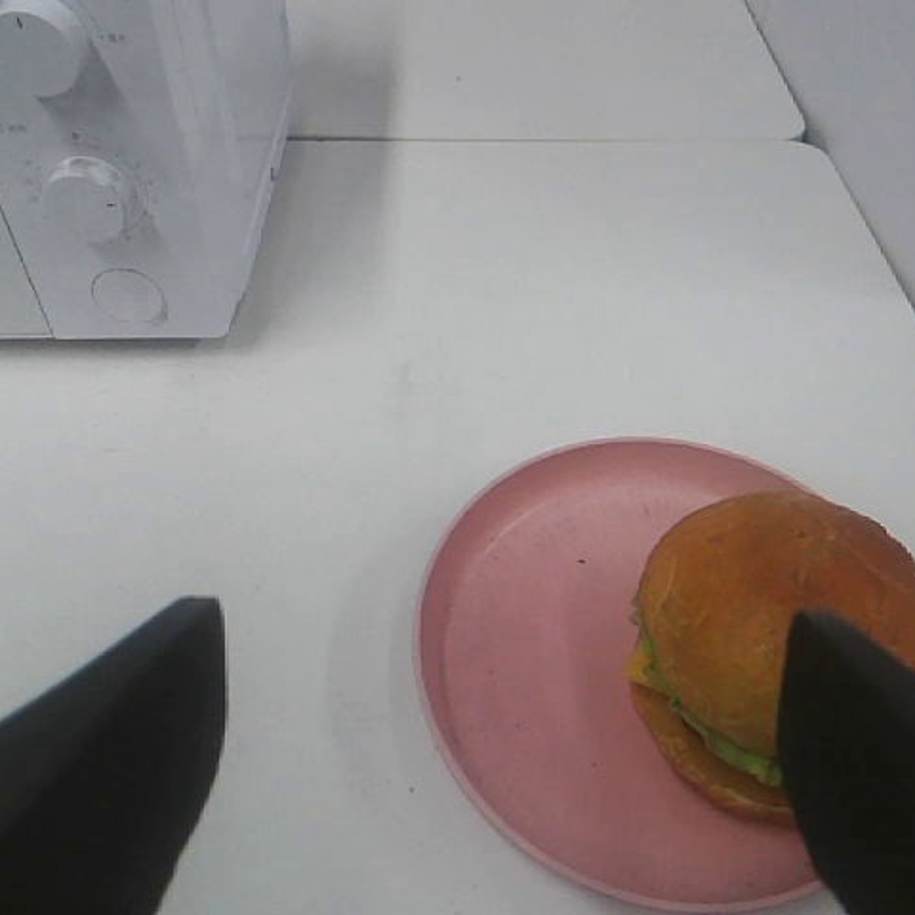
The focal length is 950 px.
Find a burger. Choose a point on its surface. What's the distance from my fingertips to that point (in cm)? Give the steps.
Where the fingertips would meet: pixel (515, 668), depth ≈ 12.0 cm
Burger: pixel (765, 582), depth ≈ 30.6 cm
Ahead = object depth - fingertip depth = 30.6 - 12.0 = 18.6 cm
Right of the fingertips ≈ 8.0 cm
Down from the fingertips ≈ 2.0 cm
Straight-line distance = sqrt(ahead^2 + right^2 + down^2) = sqrt(18.6^2 + 8.0^2 + 2.0^2) = 20.3 cm
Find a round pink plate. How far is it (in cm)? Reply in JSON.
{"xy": [527, 610], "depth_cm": 40.9}
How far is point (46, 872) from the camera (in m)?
0.072
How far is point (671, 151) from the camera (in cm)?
70.1
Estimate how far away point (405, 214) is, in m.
0.636
